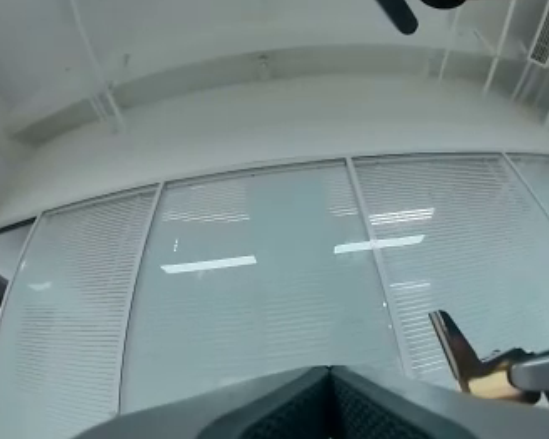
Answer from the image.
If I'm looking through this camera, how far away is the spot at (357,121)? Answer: Estimated at 63.0 in.
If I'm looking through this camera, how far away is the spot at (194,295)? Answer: Estimated at 41.5 in.
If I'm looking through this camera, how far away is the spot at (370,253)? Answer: Estimated at 40.0 in.
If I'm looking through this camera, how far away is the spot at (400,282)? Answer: Estimated at 35.9 in.
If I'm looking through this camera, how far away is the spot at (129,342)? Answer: Estimated at 37.9 in.
